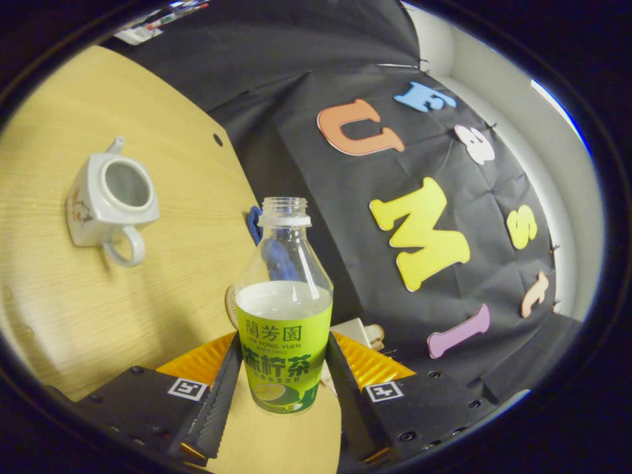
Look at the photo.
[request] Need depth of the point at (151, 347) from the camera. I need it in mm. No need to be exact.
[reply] 116
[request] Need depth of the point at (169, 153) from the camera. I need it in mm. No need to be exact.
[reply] 324
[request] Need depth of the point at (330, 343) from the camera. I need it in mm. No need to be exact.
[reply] 124
